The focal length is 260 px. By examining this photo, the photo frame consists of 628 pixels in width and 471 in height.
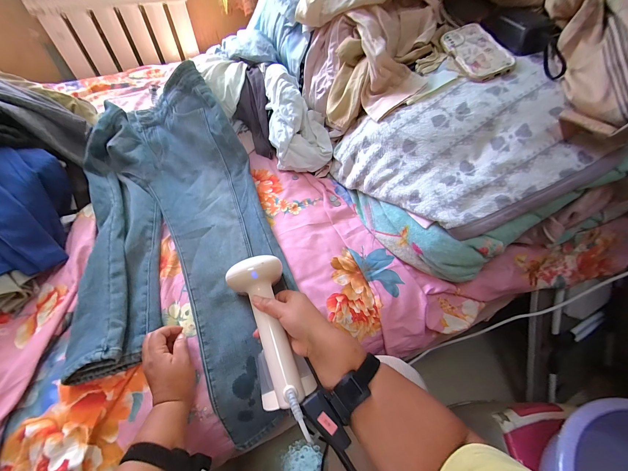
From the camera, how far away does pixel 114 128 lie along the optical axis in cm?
70.2

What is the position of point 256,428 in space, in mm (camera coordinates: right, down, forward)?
(-104, 352, 481)

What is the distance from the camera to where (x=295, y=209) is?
0.65 m

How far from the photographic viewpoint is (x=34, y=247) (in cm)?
51.3

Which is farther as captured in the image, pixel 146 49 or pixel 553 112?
pixel 146 49

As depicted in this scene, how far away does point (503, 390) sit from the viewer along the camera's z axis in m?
0.95

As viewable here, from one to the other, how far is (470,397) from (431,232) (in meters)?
0.96

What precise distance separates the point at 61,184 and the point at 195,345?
1.630 feet

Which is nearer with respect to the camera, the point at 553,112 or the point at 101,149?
the point at 553,112

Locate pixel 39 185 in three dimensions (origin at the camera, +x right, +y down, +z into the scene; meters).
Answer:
(-0.574, -0.105, 0.552)

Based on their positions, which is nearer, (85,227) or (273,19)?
(85,227)

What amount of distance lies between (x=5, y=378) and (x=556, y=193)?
3.067 ft

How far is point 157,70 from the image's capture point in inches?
46.15

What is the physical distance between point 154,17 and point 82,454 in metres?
1.67

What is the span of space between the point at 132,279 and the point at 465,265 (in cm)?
62.1

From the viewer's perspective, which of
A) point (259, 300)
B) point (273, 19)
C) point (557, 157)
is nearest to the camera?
point (259, 300)

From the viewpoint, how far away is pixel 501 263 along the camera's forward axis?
1.829ft

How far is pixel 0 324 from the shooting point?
1.578ft

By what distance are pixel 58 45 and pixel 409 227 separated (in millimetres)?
1692

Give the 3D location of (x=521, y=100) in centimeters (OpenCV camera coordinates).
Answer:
(38.6, -25.1, 49.1)

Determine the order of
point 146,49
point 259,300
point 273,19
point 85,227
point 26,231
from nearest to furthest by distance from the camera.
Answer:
point 259,300, point 26,231, point 85,227, point 273,19, point 146,49

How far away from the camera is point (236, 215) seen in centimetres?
63.4

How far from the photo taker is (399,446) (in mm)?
310
